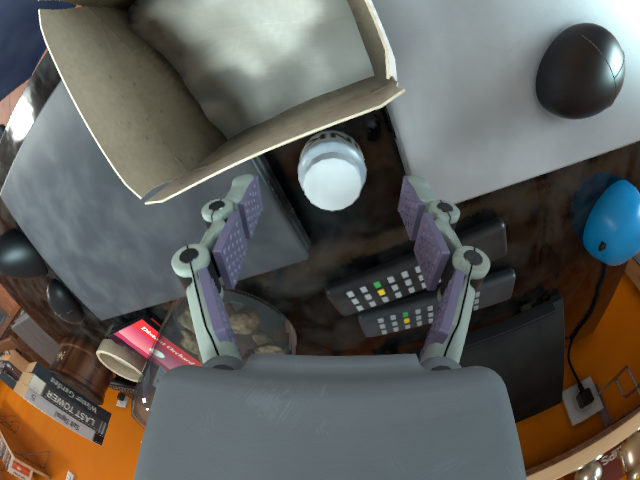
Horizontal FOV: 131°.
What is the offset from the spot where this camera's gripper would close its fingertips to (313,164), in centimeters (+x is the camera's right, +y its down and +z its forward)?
(-0.9, -2.6, 2.0)

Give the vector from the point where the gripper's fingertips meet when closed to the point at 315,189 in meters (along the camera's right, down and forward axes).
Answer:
(-0.008, -0.013, 0.029)

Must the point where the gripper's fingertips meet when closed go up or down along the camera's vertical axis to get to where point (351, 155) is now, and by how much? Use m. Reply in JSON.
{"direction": "up", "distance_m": 0.035}

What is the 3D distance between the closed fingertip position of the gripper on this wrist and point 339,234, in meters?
0.11

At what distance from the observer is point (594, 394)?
30.3cm

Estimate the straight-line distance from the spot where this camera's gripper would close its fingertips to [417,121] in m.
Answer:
0.08

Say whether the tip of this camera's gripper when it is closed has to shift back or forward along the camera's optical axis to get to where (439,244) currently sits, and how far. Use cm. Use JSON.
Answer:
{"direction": "back", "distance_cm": 4.1}

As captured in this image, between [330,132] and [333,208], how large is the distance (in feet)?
0.18

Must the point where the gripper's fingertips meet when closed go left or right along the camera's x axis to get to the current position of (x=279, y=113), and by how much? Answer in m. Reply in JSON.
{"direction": "left", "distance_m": 0.024}

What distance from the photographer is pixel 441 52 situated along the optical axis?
126 mm

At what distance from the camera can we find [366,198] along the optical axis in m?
0.23

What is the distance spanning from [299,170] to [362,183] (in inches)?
1.67

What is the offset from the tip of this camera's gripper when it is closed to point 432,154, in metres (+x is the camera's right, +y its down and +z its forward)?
(0.067, -0.037, 0.026)

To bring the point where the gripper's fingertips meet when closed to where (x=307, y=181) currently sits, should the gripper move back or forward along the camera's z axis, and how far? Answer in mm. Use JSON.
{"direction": "forward", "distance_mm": 26}

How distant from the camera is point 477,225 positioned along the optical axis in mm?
232

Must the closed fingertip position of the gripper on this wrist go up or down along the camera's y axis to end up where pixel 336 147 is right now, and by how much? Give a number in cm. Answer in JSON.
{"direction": "up", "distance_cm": 3.9}

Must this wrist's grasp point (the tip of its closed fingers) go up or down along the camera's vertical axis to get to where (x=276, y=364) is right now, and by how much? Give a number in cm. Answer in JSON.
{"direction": "down", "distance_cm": 4.5}

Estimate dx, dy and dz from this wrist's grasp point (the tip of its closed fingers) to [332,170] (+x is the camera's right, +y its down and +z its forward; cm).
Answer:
(0.2, -2.3, 2.1)

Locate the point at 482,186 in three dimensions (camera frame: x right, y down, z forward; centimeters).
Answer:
(11.8, -3.9, 17.6)

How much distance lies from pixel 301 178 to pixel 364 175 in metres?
0.04
